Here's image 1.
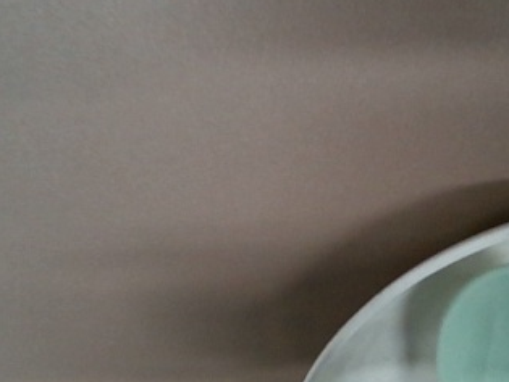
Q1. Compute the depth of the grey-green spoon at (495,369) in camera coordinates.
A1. 178 mm

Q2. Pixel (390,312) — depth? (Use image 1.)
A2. 186 mm

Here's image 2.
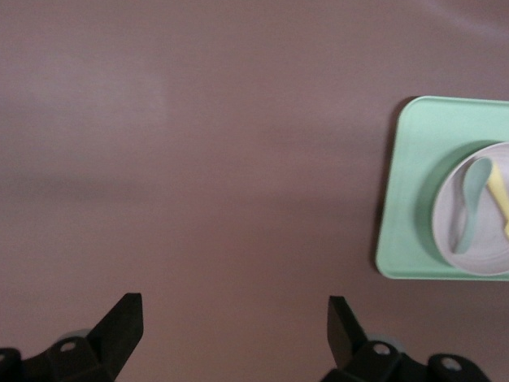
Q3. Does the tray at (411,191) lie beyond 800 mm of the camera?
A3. no

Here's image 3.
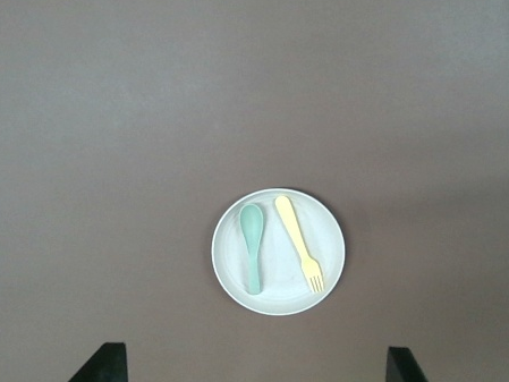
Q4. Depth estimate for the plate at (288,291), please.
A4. 680 mm

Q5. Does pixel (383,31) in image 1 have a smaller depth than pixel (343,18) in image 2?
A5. yes

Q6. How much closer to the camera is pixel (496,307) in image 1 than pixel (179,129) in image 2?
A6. 244 mm

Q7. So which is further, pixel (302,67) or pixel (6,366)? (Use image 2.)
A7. pixel (302,67)

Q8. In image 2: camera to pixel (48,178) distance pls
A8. 416 mm

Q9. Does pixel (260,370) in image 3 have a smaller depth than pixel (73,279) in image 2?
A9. no

